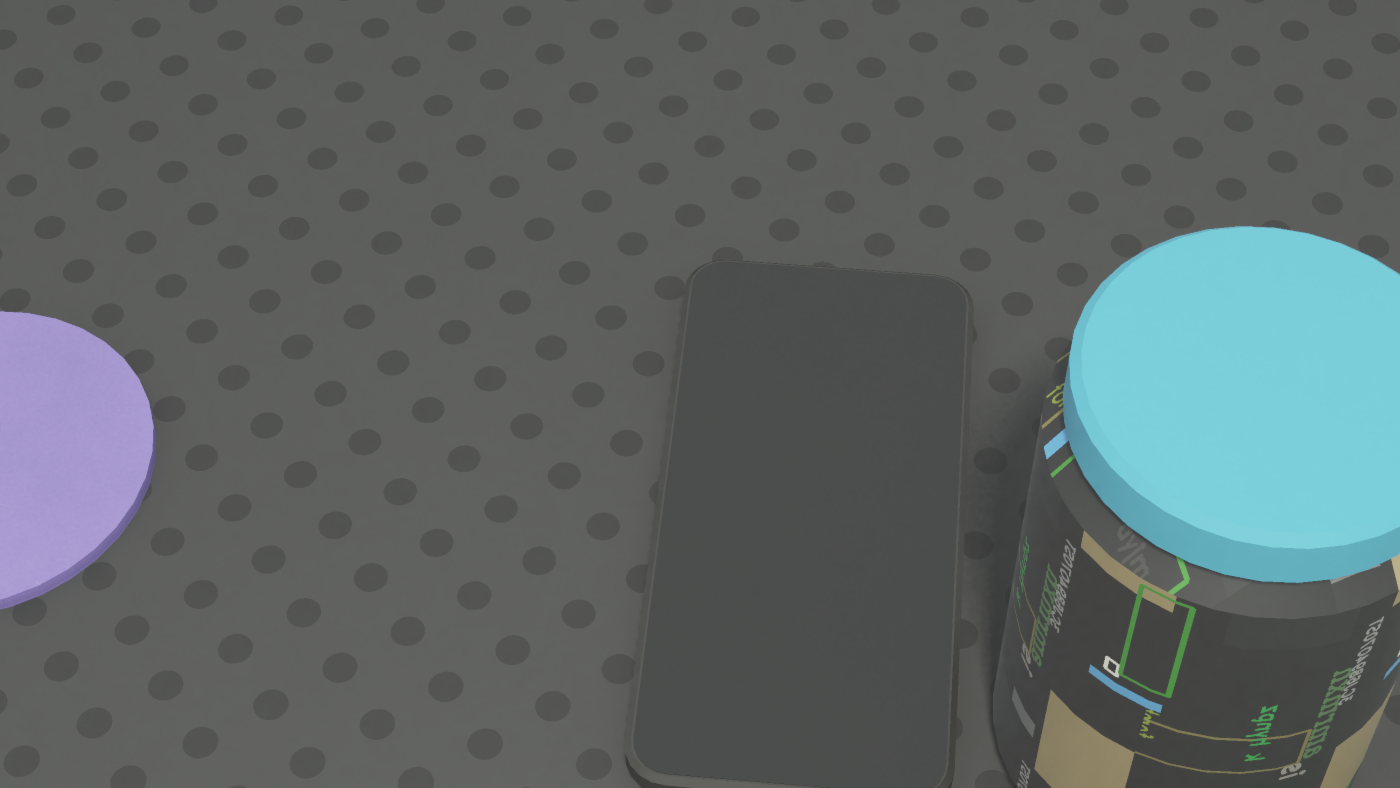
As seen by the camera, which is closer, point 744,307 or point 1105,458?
point 1105,458

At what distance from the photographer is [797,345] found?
62.8 cm

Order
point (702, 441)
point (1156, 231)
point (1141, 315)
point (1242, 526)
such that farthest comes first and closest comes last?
point (1156, 231), point (702, 441), point (1141, 315), point (1242, 526)

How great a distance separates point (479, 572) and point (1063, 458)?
0.175 m

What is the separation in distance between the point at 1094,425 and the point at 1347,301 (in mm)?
58

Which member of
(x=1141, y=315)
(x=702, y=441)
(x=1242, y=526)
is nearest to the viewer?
(x=1242, y=526)

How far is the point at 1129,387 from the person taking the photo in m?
0.463

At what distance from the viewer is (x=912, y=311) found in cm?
63.5

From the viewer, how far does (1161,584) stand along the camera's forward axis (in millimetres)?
460

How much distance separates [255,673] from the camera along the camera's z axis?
0.581 m

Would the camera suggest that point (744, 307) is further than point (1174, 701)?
Yes

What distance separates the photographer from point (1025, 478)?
61.3cm

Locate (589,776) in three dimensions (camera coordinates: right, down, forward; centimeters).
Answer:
(-2.5, 8.6, 56.5)

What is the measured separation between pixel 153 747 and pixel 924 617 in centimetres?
17.8

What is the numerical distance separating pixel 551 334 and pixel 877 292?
0.084 m

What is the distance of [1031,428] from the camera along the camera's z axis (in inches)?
24.51

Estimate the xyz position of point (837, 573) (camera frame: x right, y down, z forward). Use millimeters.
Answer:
(32, 42, 587)

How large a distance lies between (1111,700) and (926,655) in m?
0.083

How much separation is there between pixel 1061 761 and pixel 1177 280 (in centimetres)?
11.1

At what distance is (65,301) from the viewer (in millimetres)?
649

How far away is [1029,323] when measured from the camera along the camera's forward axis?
643 mm

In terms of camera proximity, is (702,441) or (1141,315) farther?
(702,441)

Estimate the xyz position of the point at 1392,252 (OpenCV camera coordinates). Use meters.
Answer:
(0.181, -0.037, 0.656)
